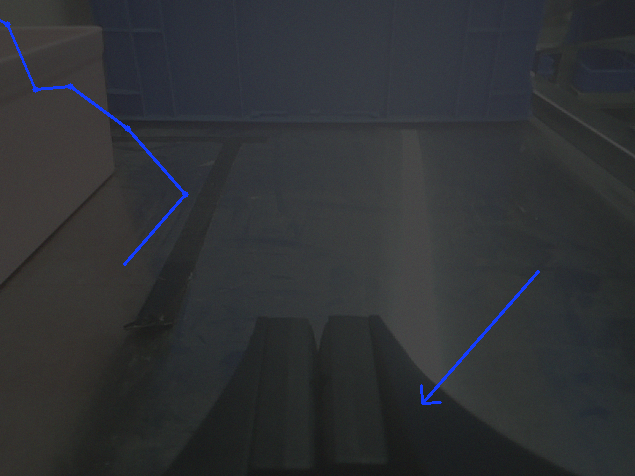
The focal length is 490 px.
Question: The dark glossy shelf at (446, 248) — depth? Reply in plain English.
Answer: The dark glossy shelf at (446, 248) has a depth from the camera of 28.5 centimetres.

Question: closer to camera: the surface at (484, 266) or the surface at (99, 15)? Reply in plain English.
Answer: For the surface at (484, 266) versus the surface at (99, 15), closer to the camera is the surface at (484, 266).

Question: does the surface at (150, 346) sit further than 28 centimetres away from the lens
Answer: no

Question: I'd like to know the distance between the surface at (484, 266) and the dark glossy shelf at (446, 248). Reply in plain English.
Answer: The distance from the surface at (484, 266) to the dark glossy shelf at (446, 248) is 2.5 centimetres.

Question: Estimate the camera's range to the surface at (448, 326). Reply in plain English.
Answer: The depth at the surface at (448, 326) is 22.4 centimetres.

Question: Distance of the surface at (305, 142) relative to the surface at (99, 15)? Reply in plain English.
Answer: The straight-line distance between the surface at (99, 15) and the surface at (305, 142) is 21.9 centimetres.

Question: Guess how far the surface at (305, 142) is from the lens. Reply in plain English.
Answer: Looking through the camera, the surface at (305, 142) is about 43.7 centimetres away.

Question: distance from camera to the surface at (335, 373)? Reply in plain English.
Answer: Looking through the camera, the surface at (335, 373) is about 8.8 centimetres away.

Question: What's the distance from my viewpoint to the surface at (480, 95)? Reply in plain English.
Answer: The z-distance from the camera to the surface at (480, 95) is 46.8 centimetres.

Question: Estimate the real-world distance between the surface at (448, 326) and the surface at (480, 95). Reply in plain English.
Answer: In the real scene, the surface at (448, 326) and the surface at (480, 95) are separated by 31.0 centimetres, point to point.

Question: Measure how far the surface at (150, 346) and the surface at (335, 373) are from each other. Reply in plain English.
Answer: The real-world distance between the surface at (150, 346) and the surface at (335, 373) is approximately 15.0 centimetres.

